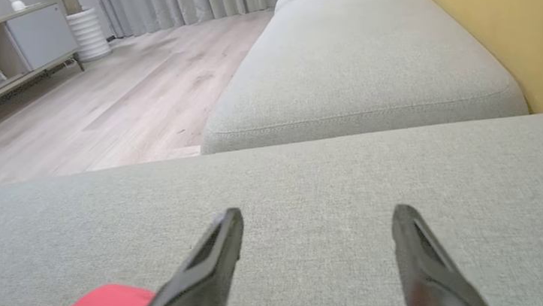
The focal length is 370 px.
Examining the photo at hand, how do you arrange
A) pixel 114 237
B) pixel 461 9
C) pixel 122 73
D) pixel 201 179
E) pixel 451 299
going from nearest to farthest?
pixel 451 299 → pixel 114 237 → pixel 201 179 → pixel 461 9 → pixel 122 73

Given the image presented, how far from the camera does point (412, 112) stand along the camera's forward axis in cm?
57.1

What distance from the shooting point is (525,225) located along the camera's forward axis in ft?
0.832

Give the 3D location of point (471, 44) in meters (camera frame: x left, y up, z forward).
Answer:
(-0.389, 0.212, 0.706)

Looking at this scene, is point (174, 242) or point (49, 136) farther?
point (49, 136)

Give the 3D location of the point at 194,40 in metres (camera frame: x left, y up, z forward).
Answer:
(0.613, 0.898, 3.165)

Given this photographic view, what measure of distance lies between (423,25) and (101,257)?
80.3cm

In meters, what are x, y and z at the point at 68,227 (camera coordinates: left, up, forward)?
(0.216, -0.080, 0.412)

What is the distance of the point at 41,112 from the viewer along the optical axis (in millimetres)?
2345

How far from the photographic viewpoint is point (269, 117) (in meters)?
0.642

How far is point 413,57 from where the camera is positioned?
0.672m

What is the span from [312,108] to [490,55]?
1.156 ft

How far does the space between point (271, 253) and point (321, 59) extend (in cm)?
54.3

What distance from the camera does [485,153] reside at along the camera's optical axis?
345 millimetres

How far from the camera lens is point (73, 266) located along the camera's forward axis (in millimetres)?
347

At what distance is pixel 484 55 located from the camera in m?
0.654

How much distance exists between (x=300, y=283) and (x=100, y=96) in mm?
2363

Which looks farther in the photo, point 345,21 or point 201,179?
point 345,21

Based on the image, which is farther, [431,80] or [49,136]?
[49,136]

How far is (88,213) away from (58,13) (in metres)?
2.958

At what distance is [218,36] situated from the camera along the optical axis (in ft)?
10.079

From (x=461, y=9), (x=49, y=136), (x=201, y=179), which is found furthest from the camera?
(x=49, y=136)

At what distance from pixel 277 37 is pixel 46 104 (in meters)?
2.054
